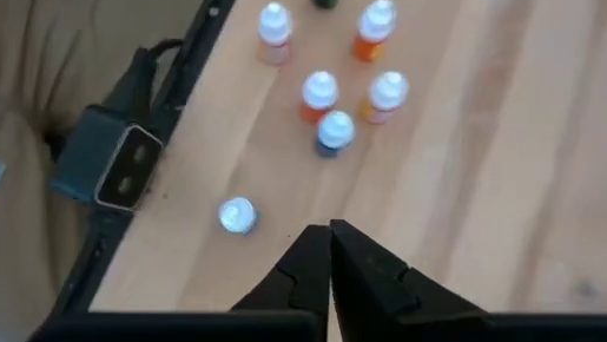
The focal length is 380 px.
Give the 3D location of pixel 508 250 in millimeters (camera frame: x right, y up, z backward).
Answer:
(121, -47, -229)

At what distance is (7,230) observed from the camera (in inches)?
18.87

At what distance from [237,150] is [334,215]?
0.070m

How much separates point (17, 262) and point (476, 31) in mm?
567

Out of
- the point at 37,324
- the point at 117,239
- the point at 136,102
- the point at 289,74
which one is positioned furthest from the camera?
the point at 37,324

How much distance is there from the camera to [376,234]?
0.747 feet

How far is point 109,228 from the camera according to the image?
0.725ft

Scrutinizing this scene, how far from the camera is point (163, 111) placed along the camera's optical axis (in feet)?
0.774

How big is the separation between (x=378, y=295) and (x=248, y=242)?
16.6 centimetres

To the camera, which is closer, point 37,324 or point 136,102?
point 136,102

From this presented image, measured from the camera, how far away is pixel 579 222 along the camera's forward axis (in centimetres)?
23.3

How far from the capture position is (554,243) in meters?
0.231

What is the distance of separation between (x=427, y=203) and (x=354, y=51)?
0.346 ft

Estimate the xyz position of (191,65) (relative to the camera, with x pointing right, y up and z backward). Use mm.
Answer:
(-72, 68, -242)

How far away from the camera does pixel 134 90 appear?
19.7 centimetres

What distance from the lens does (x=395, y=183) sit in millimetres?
233

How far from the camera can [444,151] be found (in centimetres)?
23.8

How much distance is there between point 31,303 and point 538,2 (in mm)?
610

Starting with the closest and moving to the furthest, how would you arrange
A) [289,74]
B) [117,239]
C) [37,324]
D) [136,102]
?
[136,102]
[117,239]
[289,74]
[37,324]

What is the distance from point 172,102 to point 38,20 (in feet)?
1.311

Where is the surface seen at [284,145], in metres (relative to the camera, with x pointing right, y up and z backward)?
(-0.012, 0.015, -0.235)

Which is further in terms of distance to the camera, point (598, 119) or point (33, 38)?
point (33, 38)
